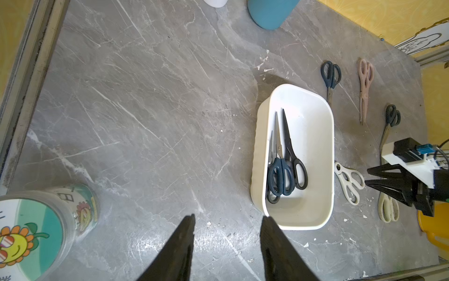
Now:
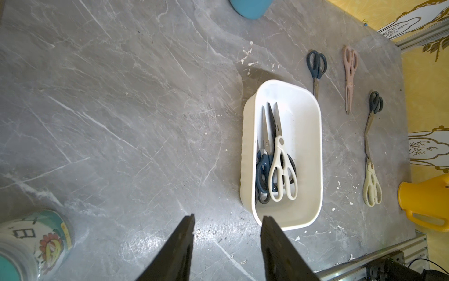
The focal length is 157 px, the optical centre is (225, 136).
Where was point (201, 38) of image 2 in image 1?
[222, 44]
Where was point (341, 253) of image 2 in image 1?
[352, 268]
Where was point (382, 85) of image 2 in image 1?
[400, 99]
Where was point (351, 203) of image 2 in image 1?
[364, 216]
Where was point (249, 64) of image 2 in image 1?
[265, 71]
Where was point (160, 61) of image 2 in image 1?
[184, 63]
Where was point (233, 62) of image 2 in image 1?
[249, 67]
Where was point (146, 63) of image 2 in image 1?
[173, 64]
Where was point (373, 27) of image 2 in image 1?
[391, 42]
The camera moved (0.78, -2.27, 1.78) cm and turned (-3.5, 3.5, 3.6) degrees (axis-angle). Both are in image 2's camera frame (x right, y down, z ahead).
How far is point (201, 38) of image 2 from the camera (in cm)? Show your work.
In image 1: (222, 44)
Lens distortion: small, but non-square pixels can throw off triangulation
Depth by eye ≈ 30.2 cm
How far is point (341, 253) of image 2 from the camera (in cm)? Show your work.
In image 1: (352, 268)
Lens distortion: small, but non-square pixels can throw off triangulation
Depth by eye ≈ 40.7 cm
